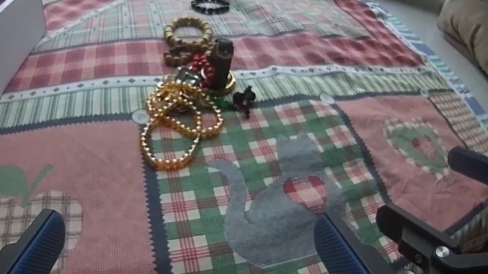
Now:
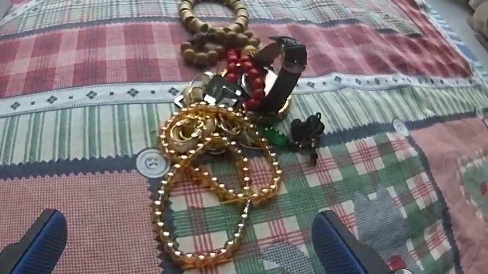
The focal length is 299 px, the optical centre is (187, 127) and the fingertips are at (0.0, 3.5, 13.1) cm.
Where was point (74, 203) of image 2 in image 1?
[93, 137]
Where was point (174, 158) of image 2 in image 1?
[154, 111]
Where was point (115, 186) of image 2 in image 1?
[118, 128]
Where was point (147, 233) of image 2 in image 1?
[136, 151]
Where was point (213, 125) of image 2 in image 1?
[179, 94]
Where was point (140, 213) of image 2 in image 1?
[133, 141]
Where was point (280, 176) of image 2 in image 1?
[222, 123]
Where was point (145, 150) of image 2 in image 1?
[138, 110]
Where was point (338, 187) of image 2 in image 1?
[264, 131]
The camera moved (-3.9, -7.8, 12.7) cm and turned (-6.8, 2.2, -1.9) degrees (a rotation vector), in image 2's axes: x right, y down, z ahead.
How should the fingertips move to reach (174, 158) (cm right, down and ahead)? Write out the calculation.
Match in image 1: (154, 111)
Lens distortion: small
With the camera's turn undone = (154, 111) rotated by (6.8, -2.2, 1.9) degrees = (143, 74)
Shift in y = 74 − 158 = -84 px
Pixels from centre = 74 − 127 = -53 px
Depth = (focal length × move down − pixels from centre × move ahead) ÷ shift = (299 × (-7.8) − (-53) × 12.7) ÷ (-84) = (-2332.2 − (-673.1)) ÷ (-84) = -1659.1 ÷ (-84) = 19.8 cm
Right of the camera = (x − centre x) × depth ÷ focal length = (174 − 187) × 19.8 ÷ 299 = -0.9 cm
Down from the camera = (y − centre y) × depth ÷ focal length = (158 − 127) × 19.8 ÷ 299 = 2.1 cm
Offset = (right, down, depth) − fingertips = (-0.9, 2.1, 19.8) − (0.0, 3.5, 13.1) = (-0.9, -1.4, 6.7) cm
Would the fingertips close on that exact spot? no
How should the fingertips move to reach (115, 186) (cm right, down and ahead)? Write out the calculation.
Match in image 1: (118, 128)
Lens distortion: small
With the camera's turn undone = (118, 128) rotated by (6.8, -2.2, 1.9) degrees = (106, 90)
Shift in y = 90 − 186 = -96 px
Pixels from centre = 90 − 127 = -37 px
Depth = (focal length × move down − pixels from centre × move ahead) ÷ shift = (299 × (-7.8) − (-37) × 12.7) ÷ (-96) = (-2332.2 − (-469.9)) ÷ (-96) = -1862.3 ÷ (-96) = 19.4 cm
Right of the camera ≈ -4.9 cm
Down from the camera ≈ 3.9 cm
Offset = (right, down, depth) − fingertips = (-4.9, 3.9, 19.4) − (0.0, 3.5, 13.1) = (-4.9, 0.4, 6.3) cm
Would the fingertips close on that exact spot? no
